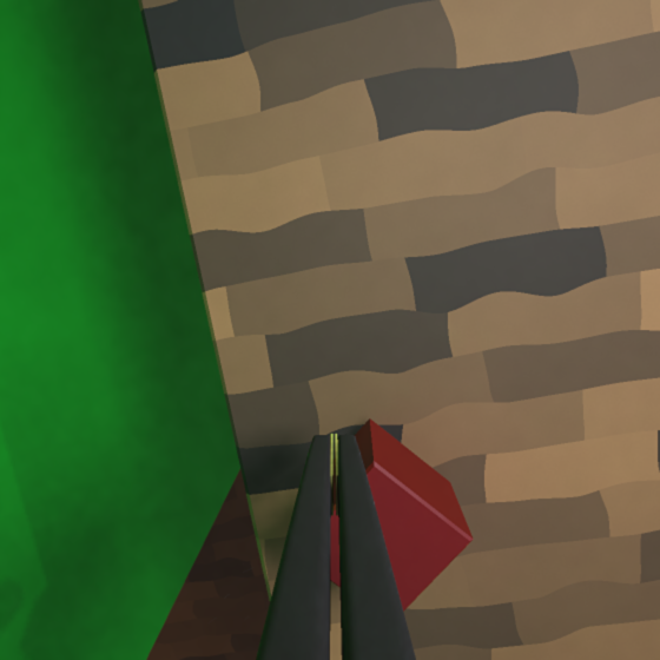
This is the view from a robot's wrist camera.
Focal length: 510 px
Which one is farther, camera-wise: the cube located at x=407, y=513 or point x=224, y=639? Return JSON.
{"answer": "point x=224, y=639"}
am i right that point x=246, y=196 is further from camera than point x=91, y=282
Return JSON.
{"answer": false}
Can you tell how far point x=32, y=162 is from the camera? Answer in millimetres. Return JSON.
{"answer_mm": 433}
